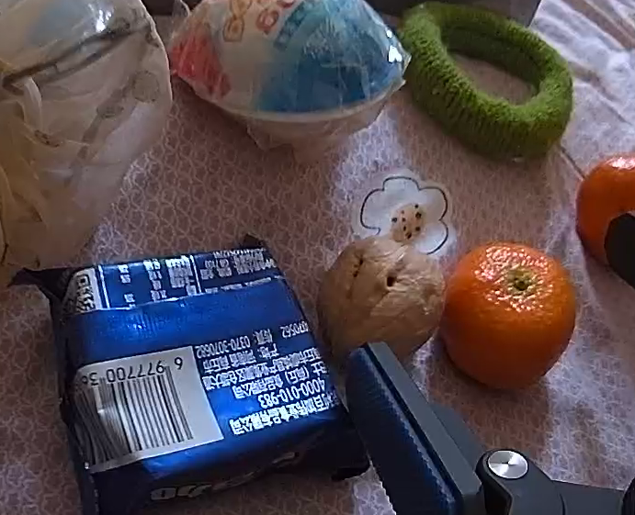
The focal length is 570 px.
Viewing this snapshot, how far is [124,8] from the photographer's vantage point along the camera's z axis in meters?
0.117

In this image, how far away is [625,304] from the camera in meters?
0.183

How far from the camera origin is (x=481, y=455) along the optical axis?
3.43 inches

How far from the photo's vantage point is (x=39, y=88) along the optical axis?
0.108m

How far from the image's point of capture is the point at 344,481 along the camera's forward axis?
0.419ft

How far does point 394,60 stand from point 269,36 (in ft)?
0.107

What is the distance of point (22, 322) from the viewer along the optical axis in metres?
0.127

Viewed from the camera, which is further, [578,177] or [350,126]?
[578,177]

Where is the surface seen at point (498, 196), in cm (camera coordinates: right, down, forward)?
(6.4, -1.9, 19.0)

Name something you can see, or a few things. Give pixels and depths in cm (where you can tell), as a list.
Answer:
- orange [508, 311]: 14.1 cm
- blue snack packet [197, 375]: 11.1 cm
- green knitted ring [487, 79]
- blue-and-white wrapped ball [294, 55]: 13.2 cm
- walnut [379, 295]: 13.4 cm

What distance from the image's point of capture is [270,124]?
0.467 ft

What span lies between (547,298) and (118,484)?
4.41 inches

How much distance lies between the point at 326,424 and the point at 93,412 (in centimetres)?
4.7

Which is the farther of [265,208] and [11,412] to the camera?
[265,208]

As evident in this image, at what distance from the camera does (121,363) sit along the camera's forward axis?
0.107 meters

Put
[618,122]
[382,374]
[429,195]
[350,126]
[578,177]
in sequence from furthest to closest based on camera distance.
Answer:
[618,122] → [578,177] → [429,195] → [350,126] → [382,374]

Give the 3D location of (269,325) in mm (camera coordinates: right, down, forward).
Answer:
(-10, 15, 123)
